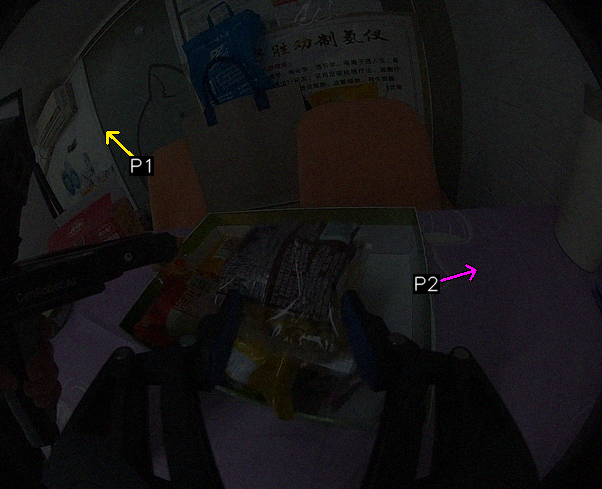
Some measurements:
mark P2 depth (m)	0.209
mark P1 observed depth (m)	1.051
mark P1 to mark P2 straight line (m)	1.814
